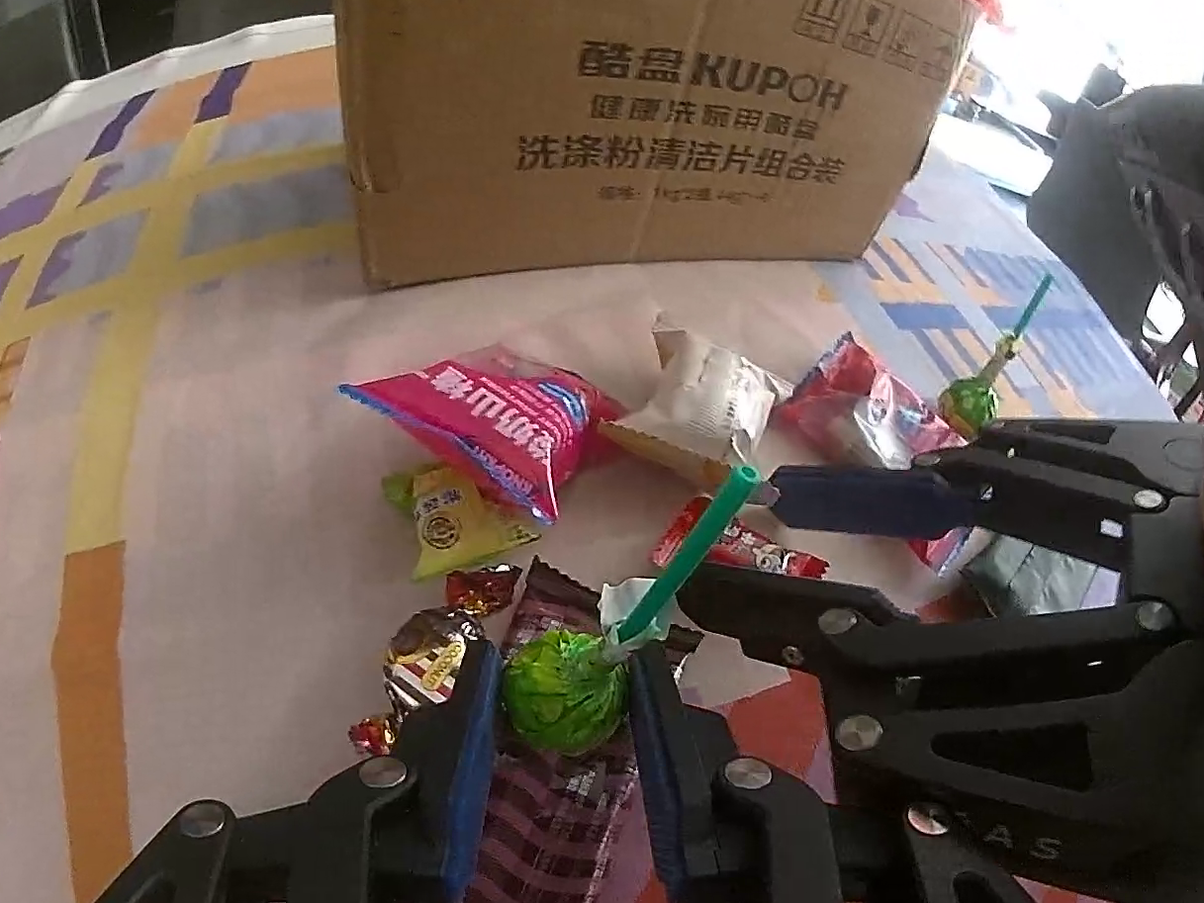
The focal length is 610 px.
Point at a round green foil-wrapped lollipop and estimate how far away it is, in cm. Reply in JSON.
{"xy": [562, 696], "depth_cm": 10.8}
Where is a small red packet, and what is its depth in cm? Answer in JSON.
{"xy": [749, 549], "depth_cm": 14.9}
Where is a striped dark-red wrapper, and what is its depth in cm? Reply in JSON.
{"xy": [551, 821], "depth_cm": 11.7}
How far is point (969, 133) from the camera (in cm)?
180.2
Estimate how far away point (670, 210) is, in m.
0.203
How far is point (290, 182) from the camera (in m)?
0.241
